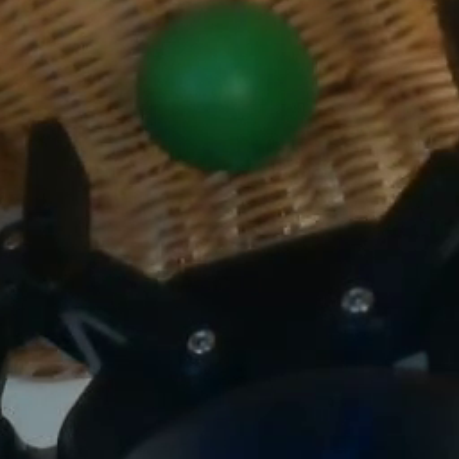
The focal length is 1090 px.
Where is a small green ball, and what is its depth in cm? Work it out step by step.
Location: (228, 88)
Edge pixels: (163, 148), (287, 24)
Span in the image = sqrt((287 - 163)^2 + (148 - 24)^2) = 175 px
Physical span ≈ 4.5 cm
Distance = focal length * physical span / span in the image = 1090 * 4.5 / 175 = 28.0 cm
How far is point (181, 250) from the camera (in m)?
0.32
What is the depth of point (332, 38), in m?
0.30
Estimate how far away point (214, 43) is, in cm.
27.3
